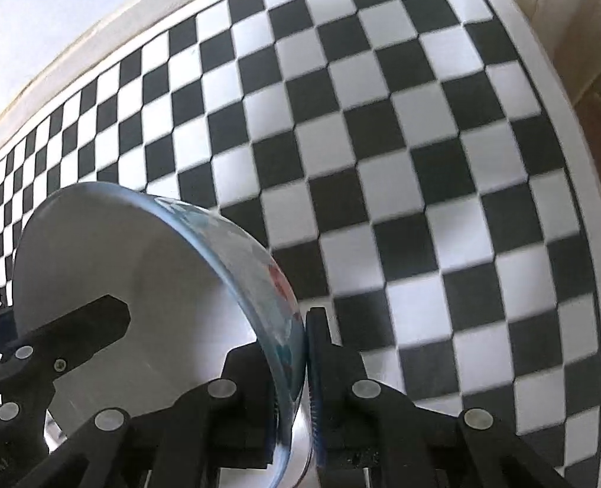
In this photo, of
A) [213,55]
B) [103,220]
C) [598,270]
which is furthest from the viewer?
[213,55]

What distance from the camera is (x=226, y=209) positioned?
31.7 cm

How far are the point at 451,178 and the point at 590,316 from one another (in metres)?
0.162

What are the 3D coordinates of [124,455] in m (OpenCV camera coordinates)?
(-0.036, 0.045, 0.060)

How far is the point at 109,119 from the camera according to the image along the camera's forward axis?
0.381 metres

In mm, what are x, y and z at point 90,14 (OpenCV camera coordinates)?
(-288, -309, 365)

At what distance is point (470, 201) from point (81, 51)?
0.521 m

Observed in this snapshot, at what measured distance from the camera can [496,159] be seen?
0.809 feet

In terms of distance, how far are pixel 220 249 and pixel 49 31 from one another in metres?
0.519

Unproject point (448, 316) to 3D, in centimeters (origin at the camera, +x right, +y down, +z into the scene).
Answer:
(11.0, 5.5, 25.4)

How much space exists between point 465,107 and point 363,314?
182 millimetres

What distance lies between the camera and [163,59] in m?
0.358

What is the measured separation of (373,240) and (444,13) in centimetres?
21.5

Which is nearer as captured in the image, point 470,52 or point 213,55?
point 470,52

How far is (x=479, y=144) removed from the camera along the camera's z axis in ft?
0.824

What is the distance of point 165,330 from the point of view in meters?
0.173

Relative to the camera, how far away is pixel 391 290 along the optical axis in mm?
269

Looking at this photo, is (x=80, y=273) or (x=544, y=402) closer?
(x=80, y=273)

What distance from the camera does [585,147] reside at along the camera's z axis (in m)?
0.222

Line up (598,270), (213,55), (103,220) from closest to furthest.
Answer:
(103,220) < (598,270) < (213,55)

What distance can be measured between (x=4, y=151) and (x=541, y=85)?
791mm

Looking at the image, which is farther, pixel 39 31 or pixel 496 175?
pixel 39 31

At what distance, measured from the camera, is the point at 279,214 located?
0.987 feet
